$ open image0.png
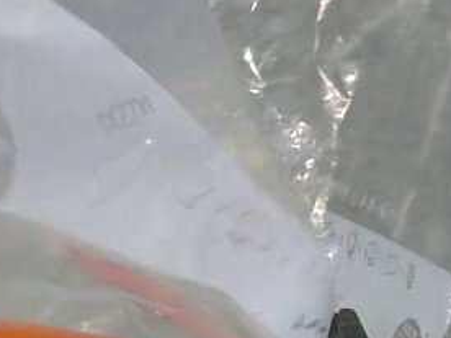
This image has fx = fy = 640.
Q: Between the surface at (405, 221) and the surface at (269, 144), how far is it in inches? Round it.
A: 4 in
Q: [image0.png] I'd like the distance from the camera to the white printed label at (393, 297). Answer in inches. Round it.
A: 12 in
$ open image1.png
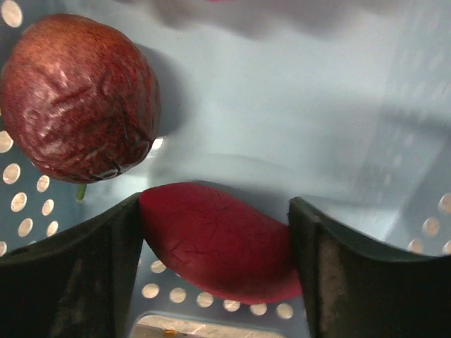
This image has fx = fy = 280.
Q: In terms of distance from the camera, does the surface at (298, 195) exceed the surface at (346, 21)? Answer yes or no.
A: Yes
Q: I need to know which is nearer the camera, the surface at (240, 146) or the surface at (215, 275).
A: The surface at (215, 275)
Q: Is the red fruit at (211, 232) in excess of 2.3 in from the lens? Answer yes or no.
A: Yes
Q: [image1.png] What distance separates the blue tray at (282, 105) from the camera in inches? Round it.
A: 5 in
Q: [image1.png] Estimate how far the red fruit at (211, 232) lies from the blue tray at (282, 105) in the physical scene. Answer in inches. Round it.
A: 3 in
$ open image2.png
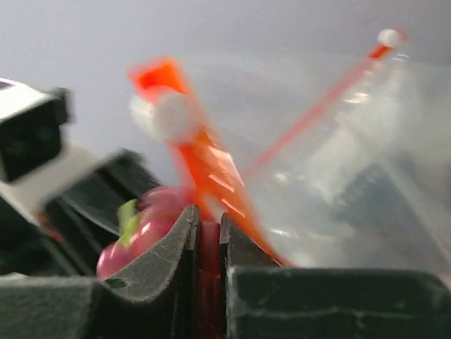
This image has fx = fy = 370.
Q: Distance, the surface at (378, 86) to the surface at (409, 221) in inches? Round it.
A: 5 in
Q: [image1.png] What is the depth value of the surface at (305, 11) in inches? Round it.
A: 4 in
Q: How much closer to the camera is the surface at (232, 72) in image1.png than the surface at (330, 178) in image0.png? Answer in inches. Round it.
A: 9 in
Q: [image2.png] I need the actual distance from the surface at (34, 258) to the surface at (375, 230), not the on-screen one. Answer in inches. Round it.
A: 11 in
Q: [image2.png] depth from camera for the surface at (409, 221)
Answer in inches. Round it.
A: 13 in
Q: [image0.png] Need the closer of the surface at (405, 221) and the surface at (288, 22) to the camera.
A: The surface at (405, 221)
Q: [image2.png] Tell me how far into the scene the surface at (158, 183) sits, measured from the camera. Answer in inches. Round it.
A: 9 in
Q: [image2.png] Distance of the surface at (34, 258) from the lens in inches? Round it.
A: 10 in
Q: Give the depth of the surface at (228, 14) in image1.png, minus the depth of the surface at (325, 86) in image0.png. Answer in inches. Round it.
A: -10 in
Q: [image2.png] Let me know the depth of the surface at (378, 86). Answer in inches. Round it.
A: 14 in
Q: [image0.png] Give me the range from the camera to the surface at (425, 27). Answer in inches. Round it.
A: 15 in
